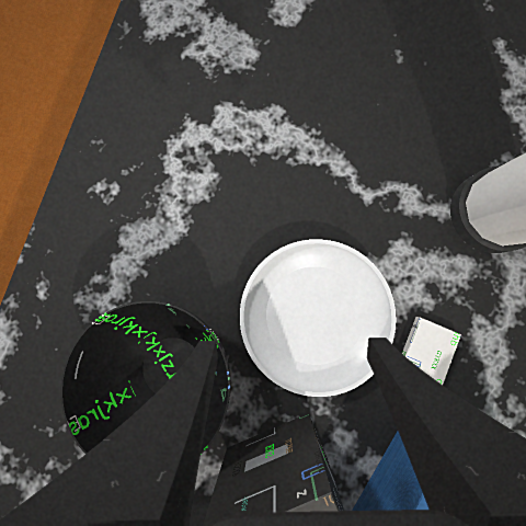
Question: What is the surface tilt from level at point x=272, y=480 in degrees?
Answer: about 90°

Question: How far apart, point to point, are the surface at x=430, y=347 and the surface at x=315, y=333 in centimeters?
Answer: about 11.6 centimetres

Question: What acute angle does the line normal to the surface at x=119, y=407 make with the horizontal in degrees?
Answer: about 36°

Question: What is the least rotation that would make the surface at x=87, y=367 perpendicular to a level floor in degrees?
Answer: about 20°

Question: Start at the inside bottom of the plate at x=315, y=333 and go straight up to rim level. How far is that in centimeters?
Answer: about 1.8 centimetres

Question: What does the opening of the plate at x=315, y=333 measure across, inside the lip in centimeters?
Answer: about 14.8 centimetres

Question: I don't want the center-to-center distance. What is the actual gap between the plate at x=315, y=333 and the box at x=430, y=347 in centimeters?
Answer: about 2.2 centimetres

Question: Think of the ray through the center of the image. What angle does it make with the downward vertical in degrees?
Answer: about 6°

